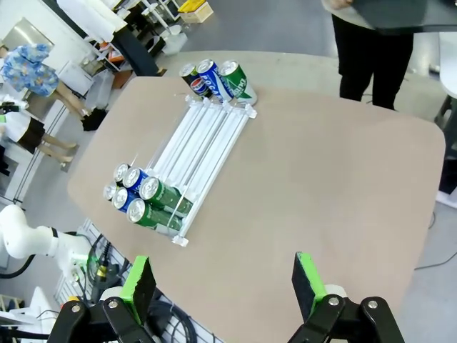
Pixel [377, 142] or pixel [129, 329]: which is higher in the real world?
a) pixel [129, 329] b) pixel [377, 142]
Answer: a
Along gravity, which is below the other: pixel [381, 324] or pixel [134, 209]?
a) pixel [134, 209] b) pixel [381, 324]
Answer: a
